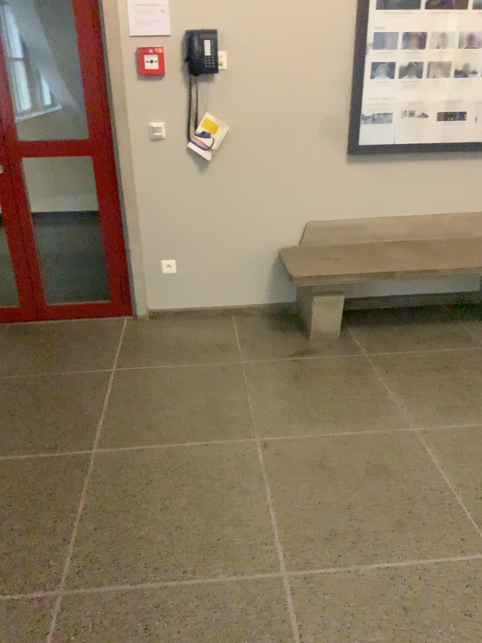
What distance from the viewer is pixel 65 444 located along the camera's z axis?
7.48ft

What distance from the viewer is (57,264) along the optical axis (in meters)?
4.39

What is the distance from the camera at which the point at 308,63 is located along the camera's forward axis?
2.92 m

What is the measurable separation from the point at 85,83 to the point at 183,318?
1.47 m

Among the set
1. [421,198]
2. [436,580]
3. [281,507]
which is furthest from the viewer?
[421,198]

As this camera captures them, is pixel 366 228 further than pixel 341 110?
Yes

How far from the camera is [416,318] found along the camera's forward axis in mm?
3367

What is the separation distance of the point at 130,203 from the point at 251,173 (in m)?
0.73

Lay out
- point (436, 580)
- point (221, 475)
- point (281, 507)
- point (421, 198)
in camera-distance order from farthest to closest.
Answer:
point (421, 198), point (221, 475), point (281, 507), point (436, 580)

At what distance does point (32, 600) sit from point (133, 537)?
35 centimetres

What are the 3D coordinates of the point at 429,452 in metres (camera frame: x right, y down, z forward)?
(0.77, 0.56, 2.18)

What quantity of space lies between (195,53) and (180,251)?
3.65 feet

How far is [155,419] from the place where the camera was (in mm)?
2439

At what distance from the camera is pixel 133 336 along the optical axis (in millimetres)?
3219

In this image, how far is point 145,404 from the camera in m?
2.55

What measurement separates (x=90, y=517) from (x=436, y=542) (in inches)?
46.8

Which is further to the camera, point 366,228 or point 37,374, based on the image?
point 366,228

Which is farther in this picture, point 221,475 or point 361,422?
point 361,422

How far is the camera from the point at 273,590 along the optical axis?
162cm

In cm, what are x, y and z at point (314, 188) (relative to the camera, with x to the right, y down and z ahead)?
(44, -76, 321)

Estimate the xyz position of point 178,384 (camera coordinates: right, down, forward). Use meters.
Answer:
(-0.31, 0.35, 2.72)

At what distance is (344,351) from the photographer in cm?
301

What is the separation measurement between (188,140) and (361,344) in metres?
1.52
